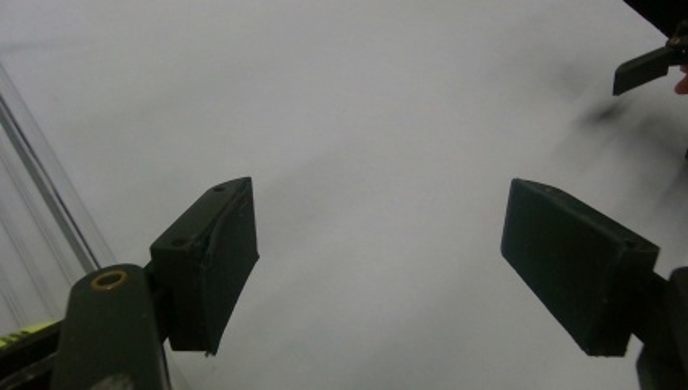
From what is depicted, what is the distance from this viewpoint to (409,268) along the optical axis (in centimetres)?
19.9

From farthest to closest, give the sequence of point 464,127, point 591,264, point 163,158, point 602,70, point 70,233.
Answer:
point 602,70, point 464,127, point 163,158, point 70,233, point 591,264

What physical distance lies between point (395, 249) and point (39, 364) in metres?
0.165

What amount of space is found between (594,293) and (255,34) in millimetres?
242

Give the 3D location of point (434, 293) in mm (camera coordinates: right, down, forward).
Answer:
(50, 55, 197)

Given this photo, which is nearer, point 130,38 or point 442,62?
point 130,38

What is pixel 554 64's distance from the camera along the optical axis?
32.8 centimetres

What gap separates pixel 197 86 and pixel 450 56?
0.200 meters

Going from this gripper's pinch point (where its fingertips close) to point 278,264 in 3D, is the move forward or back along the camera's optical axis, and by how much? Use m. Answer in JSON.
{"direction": "forward", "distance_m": 0.069}

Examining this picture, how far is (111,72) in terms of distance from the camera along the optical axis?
20.2cm

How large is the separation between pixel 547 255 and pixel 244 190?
77mm

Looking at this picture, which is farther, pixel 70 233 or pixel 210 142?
pixel 210 142

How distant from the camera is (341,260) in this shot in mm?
191

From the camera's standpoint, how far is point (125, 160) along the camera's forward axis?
7.19 inches

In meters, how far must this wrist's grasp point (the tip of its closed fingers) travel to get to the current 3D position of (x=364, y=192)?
0.101

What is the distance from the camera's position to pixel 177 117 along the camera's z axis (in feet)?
0.658

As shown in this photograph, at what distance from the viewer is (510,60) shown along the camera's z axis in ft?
1.024

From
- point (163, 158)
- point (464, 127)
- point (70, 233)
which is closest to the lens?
point (70, 233)

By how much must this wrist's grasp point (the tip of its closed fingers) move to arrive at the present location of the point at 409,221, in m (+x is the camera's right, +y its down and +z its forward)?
(0.029, 0.014, 0.100)

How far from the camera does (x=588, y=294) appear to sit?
0.074 m

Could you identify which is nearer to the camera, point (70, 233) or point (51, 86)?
point (70, 233)

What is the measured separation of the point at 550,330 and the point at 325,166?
166 mm

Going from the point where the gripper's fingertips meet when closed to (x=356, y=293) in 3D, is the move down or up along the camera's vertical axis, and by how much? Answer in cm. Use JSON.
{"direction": "down", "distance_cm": 4.9}

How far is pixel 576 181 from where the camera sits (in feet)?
0.884

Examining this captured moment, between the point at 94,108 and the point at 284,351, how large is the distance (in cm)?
16.4

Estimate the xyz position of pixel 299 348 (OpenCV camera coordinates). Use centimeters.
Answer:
(-2.1, 7.3, 16.7)

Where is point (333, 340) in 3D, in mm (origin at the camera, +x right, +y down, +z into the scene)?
(-5, 71, 173)
